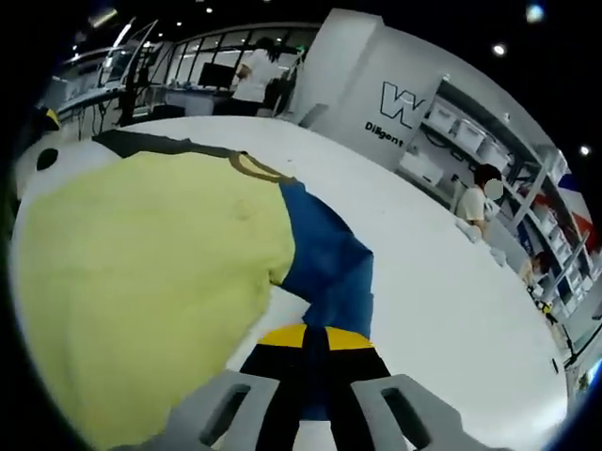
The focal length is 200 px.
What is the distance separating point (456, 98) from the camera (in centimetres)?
130.2

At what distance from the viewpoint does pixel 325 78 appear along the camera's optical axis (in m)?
1.831

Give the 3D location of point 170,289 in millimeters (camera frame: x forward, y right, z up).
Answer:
(116, -105, -40)

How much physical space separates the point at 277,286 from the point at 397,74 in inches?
108.91

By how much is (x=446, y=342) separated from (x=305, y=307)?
0.177m

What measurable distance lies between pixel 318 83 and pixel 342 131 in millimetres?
722

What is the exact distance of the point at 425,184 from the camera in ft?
5.343

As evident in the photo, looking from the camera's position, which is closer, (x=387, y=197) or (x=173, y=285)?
(x=173, y=285)

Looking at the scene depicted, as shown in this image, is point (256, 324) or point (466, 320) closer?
point (256, 324)

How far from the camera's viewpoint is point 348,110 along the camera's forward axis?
215.6cm

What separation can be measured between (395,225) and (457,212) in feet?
3.414

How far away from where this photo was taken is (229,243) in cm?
17.0

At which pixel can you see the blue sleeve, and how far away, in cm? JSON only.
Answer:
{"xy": [324, 268], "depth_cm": 18.6}

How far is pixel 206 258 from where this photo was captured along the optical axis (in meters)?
0.149

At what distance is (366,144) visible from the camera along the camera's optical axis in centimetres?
227.6

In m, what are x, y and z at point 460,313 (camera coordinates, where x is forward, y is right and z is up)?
(0.221, 0.224, -0.118)

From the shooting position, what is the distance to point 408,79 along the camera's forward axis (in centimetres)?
165.9

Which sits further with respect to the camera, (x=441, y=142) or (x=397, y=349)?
(x=441, y=142)
